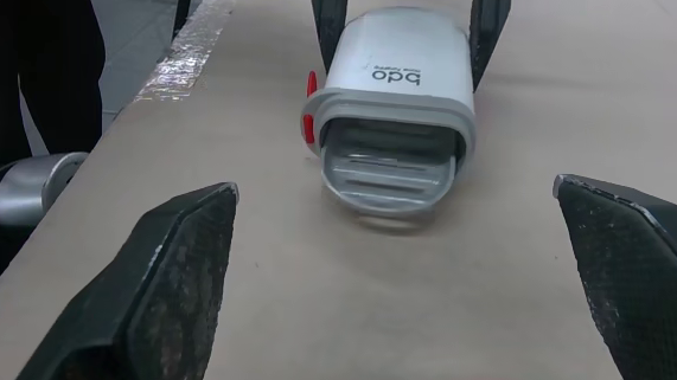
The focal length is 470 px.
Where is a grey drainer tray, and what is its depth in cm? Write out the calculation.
Position in the image: (387, 168)
Opposite edges: (323, 163), (454, 174)
Span in the image = sqrt((454 - 323)**2 + (174 - 163)**2) = 131 px
Actual span ~ 5.4 cm
Distance = focal length * actual span / span in the image = 470 * 5.4 / 131 = 19.4 cm
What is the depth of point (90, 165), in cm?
21.1
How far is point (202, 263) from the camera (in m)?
0.078
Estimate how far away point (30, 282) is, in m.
0.165
